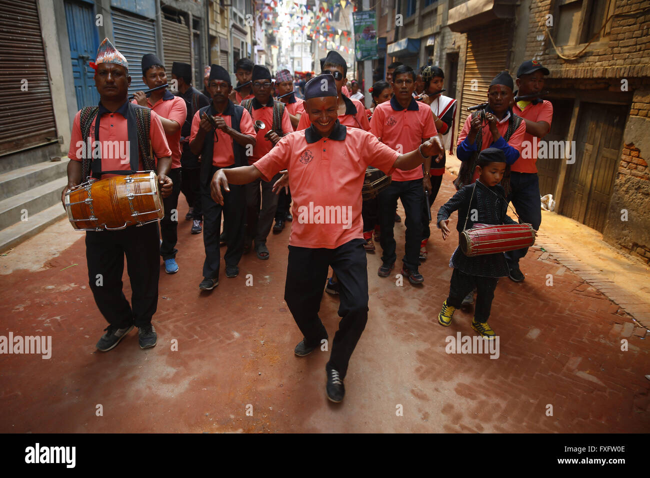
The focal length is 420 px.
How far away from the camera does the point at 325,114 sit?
2957 mm

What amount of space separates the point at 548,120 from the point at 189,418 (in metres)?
4.77

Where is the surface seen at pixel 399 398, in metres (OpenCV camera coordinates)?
(0.57, 1.22, 3.20)

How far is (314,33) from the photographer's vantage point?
44094 mm

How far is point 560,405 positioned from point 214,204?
3972mm

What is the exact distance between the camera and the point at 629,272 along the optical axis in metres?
5.48

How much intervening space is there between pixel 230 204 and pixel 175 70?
112 inches

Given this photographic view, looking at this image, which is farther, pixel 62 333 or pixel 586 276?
pixel 586 276

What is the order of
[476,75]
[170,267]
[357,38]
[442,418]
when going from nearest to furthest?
[442,418] < [170,267] < [476,75] < [357,38]

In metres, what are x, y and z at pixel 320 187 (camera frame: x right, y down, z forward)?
(-0.03, -0.37, 3.02)

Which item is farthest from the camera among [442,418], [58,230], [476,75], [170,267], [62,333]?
[476,75]

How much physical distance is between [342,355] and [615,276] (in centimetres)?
423

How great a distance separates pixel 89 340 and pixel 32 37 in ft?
22.1

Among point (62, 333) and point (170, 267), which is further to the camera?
point (170, 267)

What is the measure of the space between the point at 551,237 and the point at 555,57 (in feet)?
11.8

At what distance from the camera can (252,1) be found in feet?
110

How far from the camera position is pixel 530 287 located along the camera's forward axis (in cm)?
506

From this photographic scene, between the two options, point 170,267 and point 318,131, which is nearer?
point 318,131

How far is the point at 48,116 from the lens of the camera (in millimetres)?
8172

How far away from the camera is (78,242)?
20.1 feet

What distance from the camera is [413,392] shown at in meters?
3.27

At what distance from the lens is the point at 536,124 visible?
475 centimetres

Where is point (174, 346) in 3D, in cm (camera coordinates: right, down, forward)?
(-136, 97, 379)
